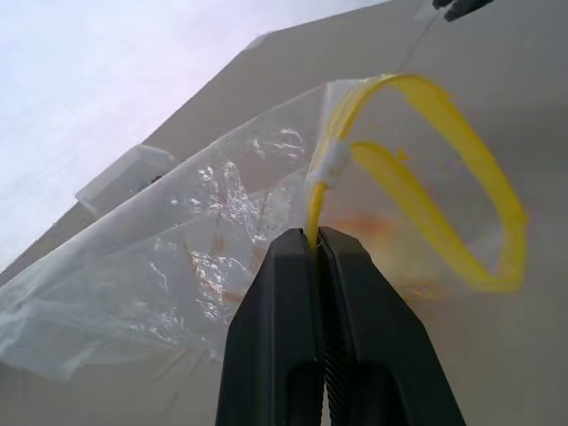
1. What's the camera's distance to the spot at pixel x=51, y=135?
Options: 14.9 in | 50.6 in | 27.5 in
27.5 in
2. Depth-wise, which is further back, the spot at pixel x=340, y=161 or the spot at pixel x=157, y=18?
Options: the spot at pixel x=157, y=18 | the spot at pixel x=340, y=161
the spot at pixel x=157, y=18
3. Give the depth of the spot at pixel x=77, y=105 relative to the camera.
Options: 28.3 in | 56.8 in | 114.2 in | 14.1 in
28.3 in
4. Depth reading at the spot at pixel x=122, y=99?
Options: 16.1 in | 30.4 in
30.4 in
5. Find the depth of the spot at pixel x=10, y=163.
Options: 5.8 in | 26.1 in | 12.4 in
26.1 in
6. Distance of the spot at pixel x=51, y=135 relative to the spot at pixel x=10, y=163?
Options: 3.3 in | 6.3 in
3.3 in
